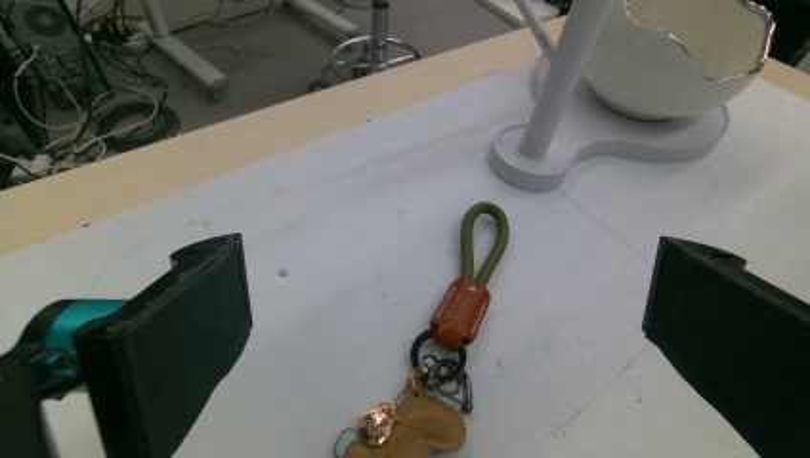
will need to grip the red tag at (459, 313), how wide is it
Answer in millimeters. No need to be exact. Number only.
22
Guess how far the white stand at (153, 27) is from the lens. Answer in millimeters. No need to be exact. Number only.
1444
how far between the keychain at (415, 426) and the red tag at (459, 313)
Answer in millimeters. No need to be exact. Number only.
58
Depth reading at the keychain at (415, 426)? Answer in millimeters. No need to be exact. Number only.
183
